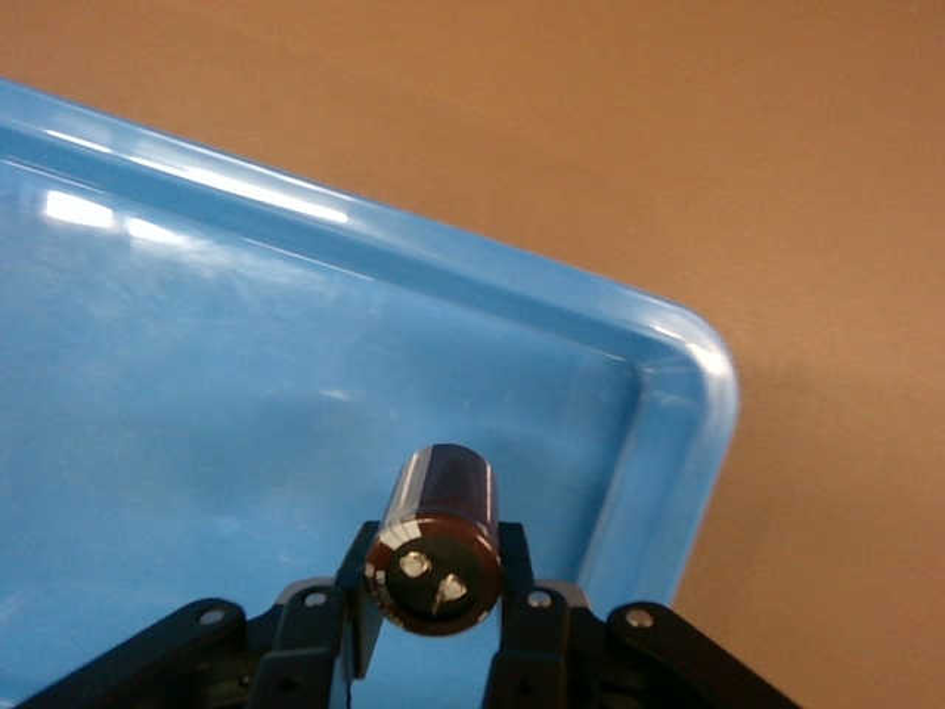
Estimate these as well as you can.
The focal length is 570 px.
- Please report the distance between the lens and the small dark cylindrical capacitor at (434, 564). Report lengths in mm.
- 123 mm
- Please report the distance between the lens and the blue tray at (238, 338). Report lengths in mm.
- 214 mm
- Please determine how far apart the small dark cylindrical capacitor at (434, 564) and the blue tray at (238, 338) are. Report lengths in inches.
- 5.2 in
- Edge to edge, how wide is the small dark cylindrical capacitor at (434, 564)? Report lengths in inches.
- 1.1 in
